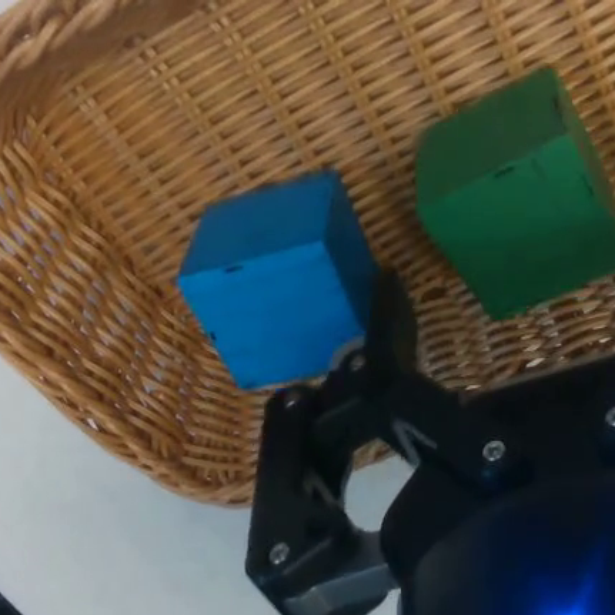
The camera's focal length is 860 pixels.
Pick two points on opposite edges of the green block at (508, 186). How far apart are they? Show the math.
True size ≈ 7.0 cm
Endpoints: (469, 105), (560, 296)
Size in pixels = √((560 - 469)² + (296 - 105)²) = 212 px
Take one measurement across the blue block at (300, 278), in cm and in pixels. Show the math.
True size ≈ 6.6 cm
Endpoints: (195, 313), (370, 255)
Size in pixels = √((370 - 195)² + (313 - 255)²) = 184 px
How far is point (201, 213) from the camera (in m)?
0.318
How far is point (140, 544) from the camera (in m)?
0.464
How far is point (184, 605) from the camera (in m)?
0.494
